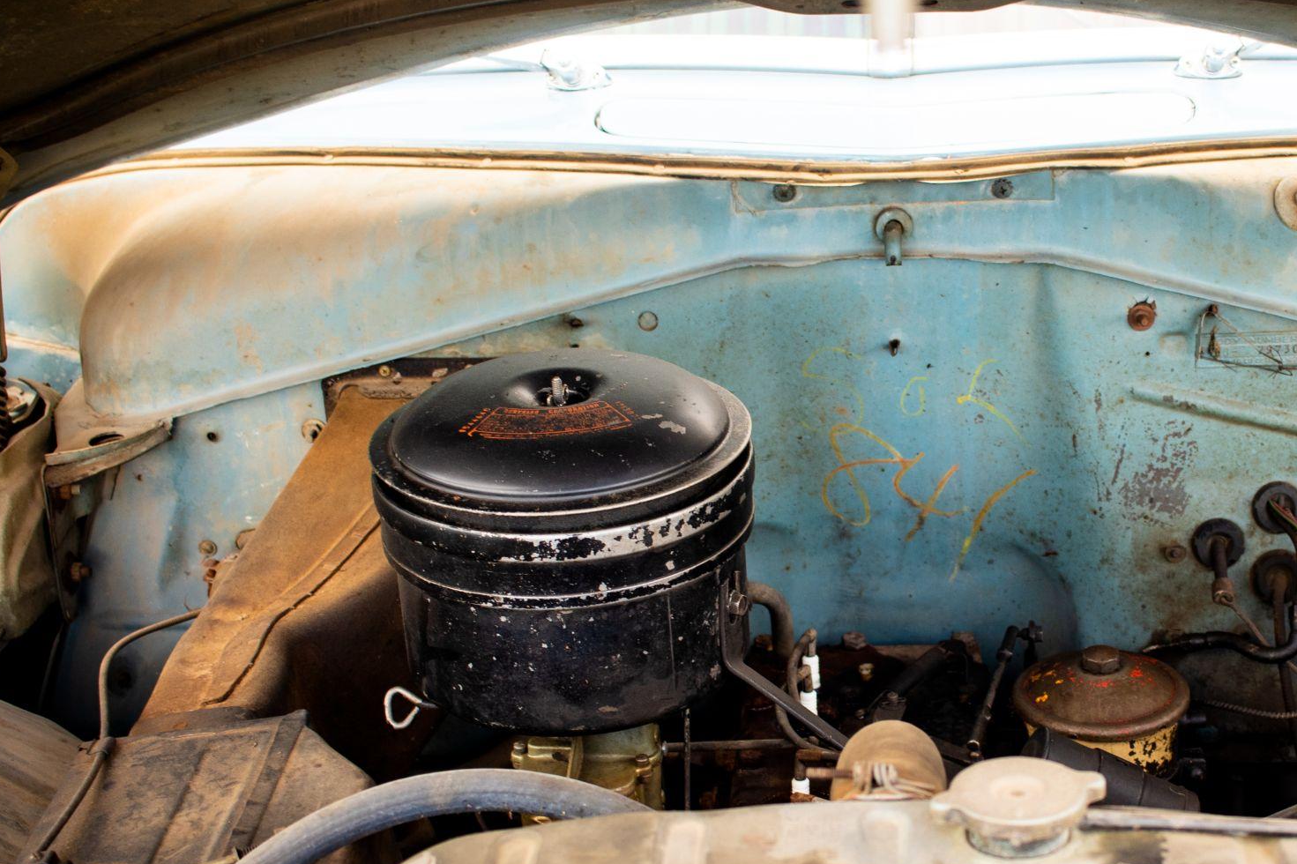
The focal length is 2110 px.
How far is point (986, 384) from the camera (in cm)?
178.2
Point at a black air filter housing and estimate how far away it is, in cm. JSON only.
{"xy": [563, 534], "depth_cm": 132.5}
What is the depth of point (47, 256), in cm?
183.7
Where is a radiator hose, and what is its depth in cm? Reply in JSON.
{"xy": [297, 859], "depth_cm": 117.5}
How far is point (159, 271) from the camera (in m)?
1.754
